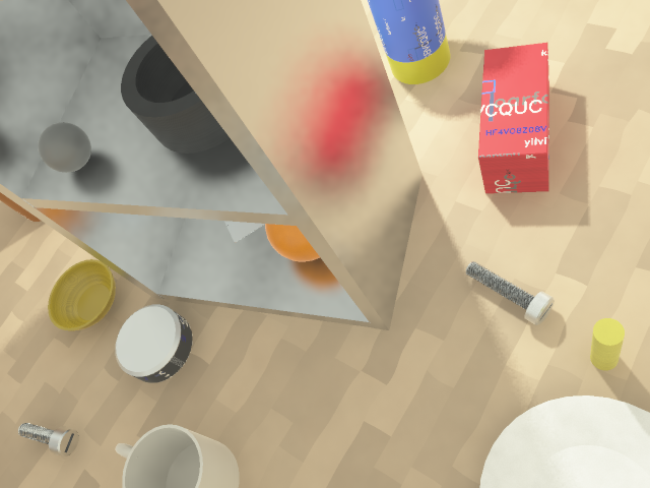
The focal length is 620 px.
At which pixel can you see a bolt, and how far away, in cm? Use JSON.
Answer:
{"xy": [56, 439], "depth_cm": 67.4}

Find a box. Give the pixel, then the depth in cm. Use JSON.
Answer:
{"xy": [515, 120], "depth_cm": 62.1}

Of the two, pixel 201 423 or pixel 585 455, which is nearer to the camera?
pixel 585 455

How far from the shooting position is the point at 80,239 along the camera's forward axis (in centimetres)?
61.9

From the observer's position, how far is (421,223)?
684 millimetres

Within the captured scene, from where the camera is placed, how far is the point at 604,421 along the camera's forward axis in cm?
52.8

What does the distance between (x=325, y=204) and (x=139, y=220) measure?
0.316 m

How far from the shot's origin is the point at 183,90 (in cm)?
54.5

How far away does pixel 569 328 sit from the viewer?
58.3 centimetres

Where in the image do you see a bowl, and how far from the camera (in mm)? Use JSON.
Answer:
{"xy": [81, 296], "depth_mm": 792}

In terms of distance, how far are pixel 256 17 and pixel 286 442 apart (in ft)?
1.389

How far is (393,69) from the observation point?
2.546 feet

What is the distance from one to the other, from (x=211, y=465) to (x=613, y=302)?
402 millimetres

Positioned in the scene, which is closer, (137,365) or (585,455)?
(585,455)

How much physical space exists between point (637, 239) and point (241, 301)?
41.0 cm

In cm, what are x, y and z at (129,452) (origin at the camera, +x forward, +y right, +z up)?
(59.6, -18.9, -20.2)

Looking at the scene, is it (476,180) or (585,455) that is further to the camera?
(476,180)

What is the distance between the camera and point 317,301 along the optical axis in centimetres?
66.3

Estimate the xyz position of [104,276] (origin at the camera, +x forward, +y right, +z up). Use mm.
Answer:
(785, -282, -41)

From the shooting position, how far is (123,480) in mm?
575
